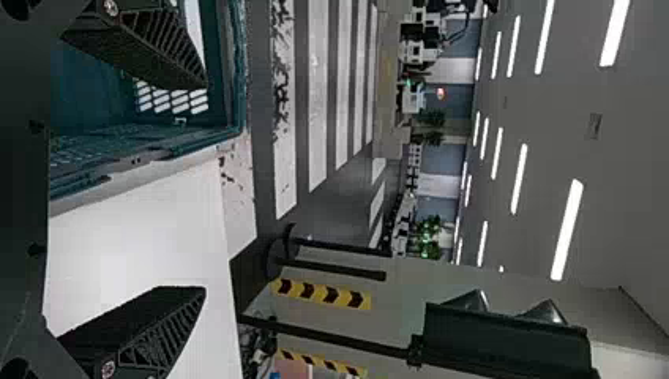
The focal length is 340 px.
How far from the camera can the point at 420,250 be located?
10.844 m

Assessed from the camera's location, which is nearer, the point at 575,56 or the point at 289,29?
the point at 289,29

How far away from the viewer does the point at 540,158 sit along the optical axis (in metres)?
4.976

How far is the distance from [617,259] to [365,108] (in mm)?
3851

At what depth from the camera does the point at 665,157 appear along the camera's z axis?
7.743 ft

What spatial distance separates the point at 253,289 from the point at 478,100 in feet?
38.569

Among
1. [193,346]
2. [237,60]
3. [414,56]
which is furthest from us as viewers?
[414,56]

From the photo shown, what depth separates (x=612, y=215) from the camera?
2.927 meters

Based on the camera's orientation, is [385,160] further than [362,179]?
Yes

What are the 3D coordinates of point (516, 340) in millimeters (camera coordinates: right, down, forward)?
(844, 708, 1574)

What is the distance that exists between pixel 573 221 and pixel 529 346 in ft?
8.896

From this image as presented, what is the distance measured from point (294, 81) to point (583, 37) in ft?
11.627

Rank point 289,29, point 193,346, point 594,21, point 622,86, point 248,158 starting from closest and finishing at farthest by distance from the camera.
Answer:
point 193,346
point 248,158
point 289,29
point 622,86
point 594,21

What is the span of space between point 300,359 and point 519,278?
1927 millimetres

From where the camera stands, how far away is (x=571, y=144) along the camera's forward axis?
391.4cm

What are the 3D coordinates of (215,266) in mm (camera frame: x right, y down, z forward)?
(-223, 146, 638)

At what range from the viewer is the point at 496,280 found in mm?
2801

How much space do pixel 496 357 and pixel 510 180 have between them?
19.035ft

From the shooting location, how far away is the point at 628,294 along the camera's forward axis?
260.2 centimetres

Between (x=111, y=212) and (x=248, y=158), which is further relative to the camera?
(x=248, y=158)

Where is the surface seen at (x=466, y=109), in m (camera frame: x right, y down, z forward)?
(5.173, -3.077, 13.426)

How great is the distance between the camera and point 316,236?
374.8 cm

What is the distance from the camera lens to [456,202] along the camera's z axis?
553.56 inches
